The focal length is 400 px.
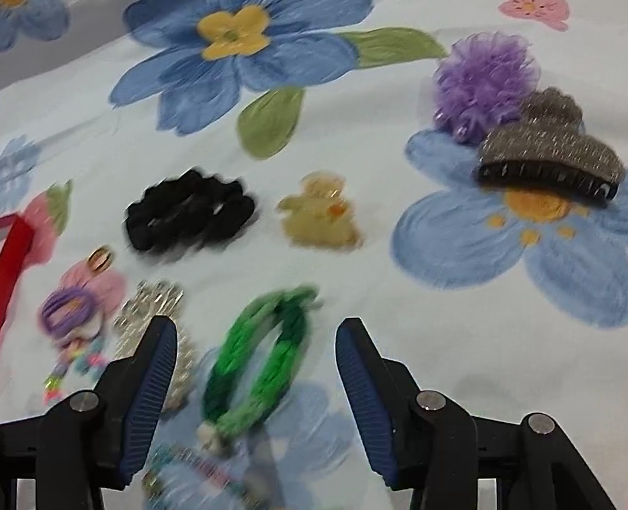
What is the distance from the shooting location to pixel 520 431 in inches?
2.93

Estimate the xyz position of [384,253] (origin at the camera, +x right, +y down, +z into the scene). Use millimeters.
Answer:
(37, -1, 207)

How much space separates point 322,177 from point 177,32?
0.953 ft

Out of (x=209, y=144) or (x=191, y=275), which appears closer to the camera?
(x=191, y=275)

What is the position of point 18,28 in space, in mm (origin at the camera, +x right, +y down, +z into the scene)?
(-355, -278, 324)

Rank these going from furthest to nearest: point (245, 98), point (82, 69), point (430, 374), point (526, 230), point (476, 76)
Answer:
point (82, 69) > point (245, 98) > point (476, 76) > point (526, 230) > point (430, 374)

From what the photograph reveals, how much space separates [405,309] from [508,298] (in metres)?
0.05

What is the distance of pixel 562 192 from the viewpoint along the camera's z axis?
20.0cm

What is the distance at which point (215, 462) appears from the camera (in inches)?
6.63

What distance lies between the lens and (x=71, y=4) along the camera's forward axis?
1.071 feet

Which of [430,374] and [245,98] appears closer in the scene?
[430,374]

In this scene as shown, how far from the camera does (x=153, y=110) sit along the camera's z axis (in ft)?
1.06

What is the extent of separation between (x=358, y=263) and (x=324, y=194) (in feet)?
0.13

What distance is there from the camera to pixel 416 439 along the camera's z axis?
75 mm

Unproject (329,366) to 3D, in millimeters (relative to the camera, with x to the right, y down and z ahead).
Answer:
(8, 53, 183)

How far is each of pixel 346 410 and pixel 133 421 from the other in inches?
4.55

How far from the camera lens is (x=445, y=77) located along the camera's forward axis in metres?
0.24

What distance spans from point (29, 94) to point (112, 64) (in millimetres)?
134

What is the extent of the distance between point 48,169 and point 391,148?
343mm

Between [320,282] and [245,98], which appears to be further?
[245,98]

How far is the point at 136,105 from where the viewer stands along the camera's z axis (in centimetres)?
33.4

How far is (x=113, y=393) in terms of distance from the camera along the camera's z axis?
0.252 feet

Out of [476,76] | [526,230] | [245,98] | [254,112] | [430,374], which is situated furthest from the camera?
[245,98]
